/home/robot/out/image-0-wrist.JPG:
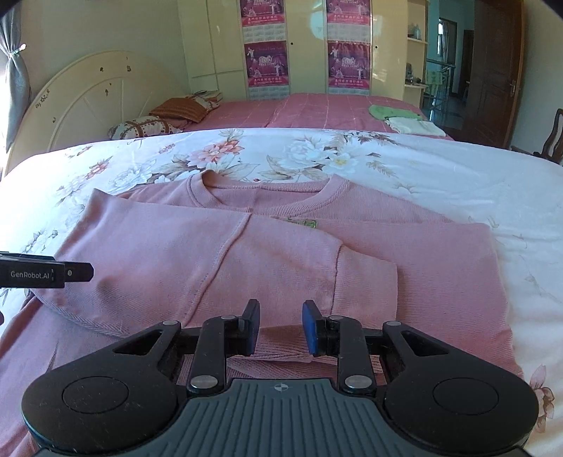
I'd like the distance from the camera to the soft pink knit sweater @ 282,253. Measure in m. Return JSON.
{"answer_m": 0.230}
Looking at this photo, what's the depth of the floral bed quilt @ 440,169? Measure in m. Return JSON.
{"answer_m": 0.336}
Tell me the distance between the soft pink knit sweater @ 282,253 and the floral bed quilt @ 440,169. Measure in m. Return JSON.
{"answer_m": 0.290}
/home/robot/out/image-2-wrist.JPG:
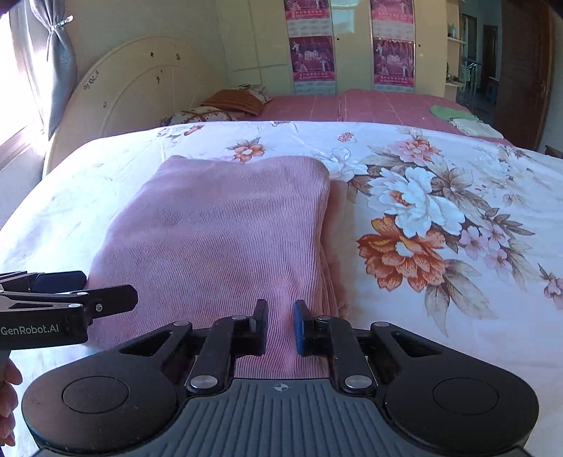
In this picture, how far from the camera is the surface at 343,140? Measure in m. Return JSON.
{"answer_m": 0.418}
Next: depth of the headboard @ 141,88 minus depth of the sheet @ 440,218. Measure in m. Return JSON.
{"answer_m": 0.776}
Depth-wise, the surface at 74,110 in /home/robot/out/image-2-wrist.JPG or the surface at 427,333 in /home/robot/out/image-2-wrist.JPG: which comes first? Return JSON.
{"answer": "surface at 427,333 in /home/robot/out/image-2-wrist.JPG"}
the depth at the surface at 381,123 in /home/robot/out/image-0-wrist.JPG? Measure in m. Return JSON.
{"answer_m": 1.166}
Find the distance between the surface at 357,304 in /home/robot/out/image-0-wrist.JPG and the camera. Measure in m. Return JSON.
{"answer_m": 0.183}
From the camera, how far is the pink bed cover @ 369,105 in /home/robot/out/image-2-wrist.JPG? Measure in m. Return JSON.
{"answer_m": 1.325}
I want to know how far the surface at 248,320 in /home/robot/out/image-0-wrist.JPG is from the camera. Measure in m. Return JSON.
{"answer_m": 0.098}
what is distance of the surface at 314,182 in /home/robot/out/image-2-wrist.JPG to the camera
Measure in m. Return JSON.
{"answer_m": 0.267}
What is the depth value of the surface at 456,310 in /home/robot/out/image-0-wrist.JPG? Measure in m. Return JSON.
{"answer_m": 0.173}
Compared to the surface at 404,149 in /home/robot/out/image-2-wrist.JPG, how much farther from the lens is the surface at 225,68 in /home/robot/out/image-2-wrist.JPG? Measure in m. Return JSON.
{"answer_m": 1.648}
